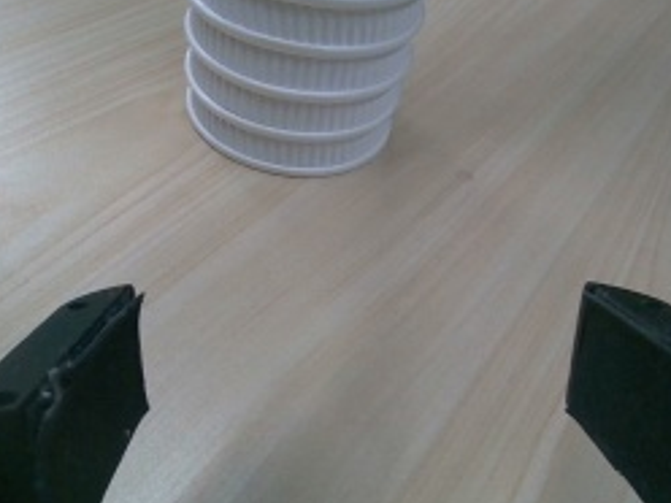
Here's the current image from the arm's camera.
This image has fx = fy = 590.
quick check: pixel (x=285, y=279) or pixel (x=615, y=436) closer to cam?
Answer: pixel (x=615, y=436)
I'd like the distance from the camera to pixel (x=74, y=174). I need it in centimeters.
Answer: 18.9 cm
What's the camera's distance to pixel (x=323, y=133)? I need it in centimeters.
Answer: 19.4 cm
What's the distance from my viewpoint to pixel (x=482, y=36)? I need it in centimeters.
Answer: 30.2 cm
